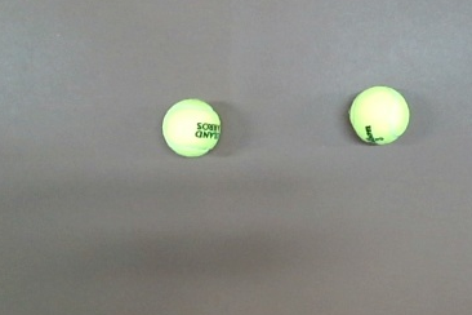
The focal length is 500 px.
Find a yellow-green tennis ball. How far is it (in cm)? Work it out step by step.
Position in the image: (381, 116)
Opposite edges: (350, 115), (409, 115)
Size in pixels = 409 - 350 = 59 px
Actual size ≈ 6.7 cm
Distance from the camera = focal length * actual size / size in pixels = 500 * 6.7 / 59 = 56.8 cm
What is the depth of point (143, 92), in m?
0.62
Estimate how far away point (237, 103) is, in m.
0.62
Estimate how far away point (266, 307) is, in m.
0.65
